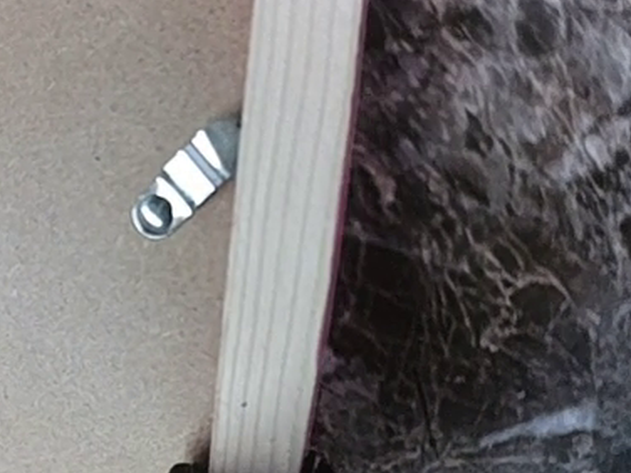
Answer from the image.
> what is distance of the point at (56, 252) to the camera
around 0.097 m
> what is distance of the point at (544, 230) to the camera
around 0.093 m
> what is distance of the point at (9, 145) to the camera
around 0.093 m
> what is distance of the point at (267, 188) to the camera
around 0.077 m
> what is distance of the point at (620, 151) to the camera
around 0.088 m
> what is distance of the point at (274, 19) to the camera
around 0.076 m
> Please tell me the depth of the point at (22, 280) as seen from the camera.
around 0.099 m
